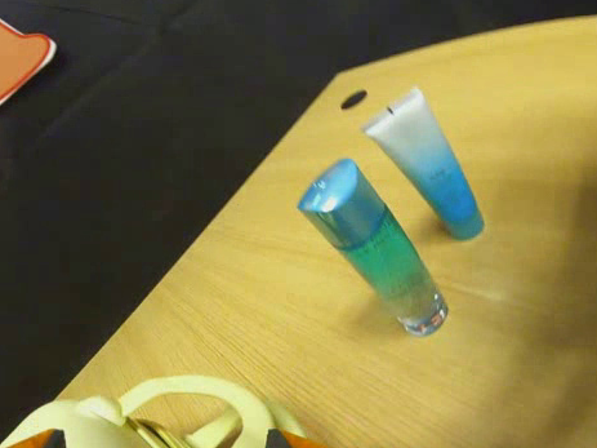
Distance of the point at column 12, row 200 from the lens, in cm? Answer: 51.6 cm.
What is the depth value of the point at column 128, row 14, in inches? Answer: 23.4 in.
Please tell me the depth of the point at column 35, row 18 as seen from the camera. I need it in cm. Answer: 49.3 cm.
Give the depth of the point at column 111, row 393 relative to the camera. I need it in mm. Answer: 490 mm.
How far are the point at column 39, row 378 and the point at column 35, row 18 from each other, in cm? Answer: 71.3 cm.
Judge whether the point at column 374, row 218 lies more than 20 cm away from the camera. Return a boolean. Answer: True
